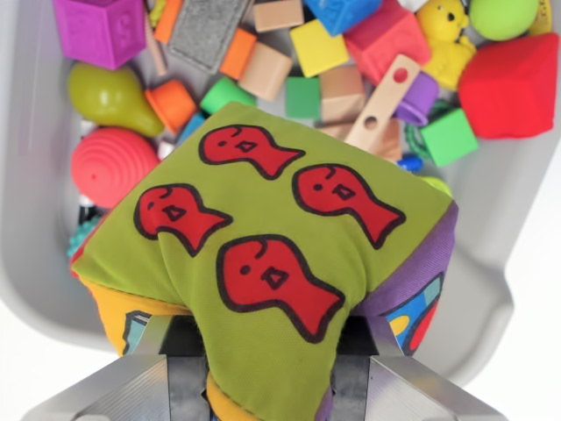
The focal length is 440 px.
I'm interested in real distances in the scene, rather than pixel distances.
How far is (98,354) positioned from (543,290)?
57.2 centimetres

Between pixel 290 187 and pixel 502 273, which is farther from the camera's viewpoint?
pixel 502 273

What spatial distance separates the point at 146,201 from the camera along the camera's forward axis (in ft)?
0.380

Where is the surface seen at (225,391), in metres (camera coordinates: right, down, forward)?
(-0.012, 0.034, 0.085)

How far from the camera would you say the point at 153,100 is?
437 millimetres

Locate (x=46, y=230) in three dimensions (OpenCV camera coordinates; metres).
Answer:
(-0.253, 0.019, 0.471)

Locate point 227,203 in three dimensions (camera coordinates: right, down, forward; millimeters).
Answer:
(-15, -2, 115)

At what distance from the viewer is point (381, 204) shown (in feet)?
0.383

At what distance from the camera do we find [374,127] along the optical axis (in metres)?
0.442

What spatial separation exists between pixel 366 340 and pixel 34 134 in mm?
426

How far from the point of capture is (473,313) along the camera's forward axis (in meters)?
0.464

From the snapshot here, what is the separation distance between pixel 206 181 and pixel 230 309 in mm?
40

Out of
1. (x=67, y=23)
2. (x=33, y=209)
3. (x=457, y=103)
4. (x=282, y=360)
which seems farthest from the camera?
(x=457, y=103)

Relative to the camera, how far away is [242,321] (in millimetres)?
94

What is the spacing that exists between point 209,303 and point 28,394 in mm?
647

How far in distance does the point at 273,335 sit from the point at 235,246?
0.024 m

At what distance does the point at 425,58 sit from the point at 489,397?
1.539 ft

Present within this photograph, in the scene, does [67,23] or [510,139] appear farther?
[510,139]

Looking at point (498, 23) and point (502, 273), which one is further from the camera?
point (502, 273)

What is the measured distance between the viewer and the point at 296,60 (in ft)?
1.530

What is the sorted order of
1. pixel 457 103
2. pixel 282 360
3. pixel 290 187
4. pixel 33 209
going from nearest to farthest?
1. pixel 282 360
2. pixel 290 187
3. pixel 33 209
4. pixel 457 103

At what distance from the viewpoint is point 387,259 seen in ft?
0.354

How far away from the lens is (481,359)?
45.6 centimetres
